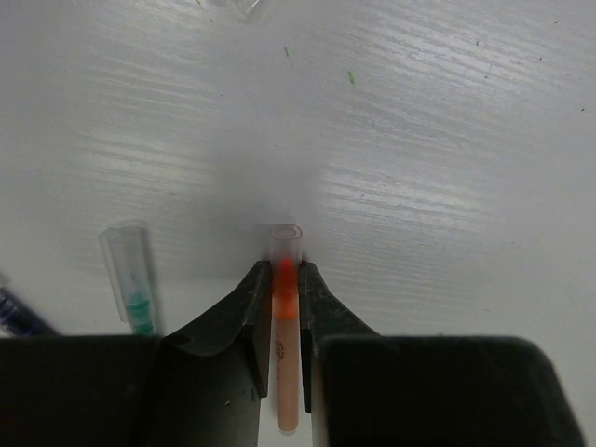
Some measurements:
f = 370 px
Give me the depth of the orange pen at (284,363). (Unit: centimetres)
Approximately 4.3 centimetres
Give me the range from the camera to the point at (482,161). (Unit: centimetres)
Approximately 13.5 centimetres
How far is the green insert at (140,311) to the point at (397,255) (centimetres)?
Approximately 11.0 centimetres
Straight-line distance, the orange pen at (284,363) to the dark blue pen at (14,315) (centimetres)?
Approximately 15.4 centimetres
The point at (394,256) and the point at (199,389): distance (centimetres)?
Approximately 11.9 centimetres
